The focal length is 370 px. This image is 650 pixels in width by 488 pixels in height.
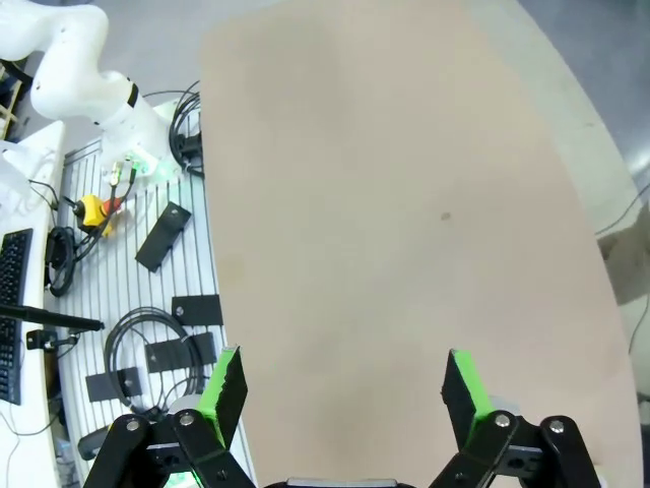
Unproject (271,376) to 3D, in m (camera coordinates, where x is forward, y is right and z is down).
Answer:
(0.489, -0.075, 0.171)

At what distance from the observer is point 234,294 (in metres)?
0.53

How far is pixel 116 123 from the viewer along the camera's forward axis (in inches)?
24.57

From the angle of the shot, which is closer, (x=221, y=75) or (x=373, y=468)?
(x=373, y=468)

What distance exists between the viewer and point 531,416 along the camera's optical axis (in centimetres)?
42.4

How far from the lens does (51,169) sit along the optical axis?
773mm

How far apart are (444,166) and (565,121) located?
1471mm

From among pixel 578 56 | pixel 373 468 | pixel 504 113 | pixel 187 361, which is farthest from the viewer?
pixel 578 56

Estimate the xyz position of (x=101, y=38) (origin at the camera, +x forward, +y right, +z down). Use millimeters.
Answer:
(493, -404, -387)

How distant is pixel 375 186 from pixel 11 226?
96.2cm

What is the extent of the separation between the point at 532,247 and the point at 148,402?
2.451ft

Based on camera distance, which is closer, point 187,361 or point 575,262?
point 575,262

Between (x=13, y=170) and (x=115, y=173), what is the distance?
0.27m

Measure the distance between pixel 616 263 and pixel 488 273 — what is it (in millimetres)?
1317

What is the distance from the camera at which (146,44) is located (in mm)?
1985

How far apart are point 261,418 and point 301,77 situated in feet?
1.89

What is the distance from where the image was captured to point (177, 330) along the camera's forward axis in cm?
65.0

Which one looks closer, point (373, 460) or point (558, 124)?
point (373, 460)

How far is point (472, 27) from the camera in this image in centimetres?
61.6

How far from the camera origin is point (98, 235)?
0.72 meters

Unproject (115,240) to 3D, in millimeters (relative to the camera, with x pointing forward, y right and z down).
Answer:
(757, -487, -30)

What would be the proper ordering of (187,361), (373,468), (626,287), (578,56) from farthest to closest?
1. (578,56)
2. (626,287)
3. (187,361)
4. (373,468)

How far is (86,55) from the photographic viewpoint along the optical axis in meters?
0.46
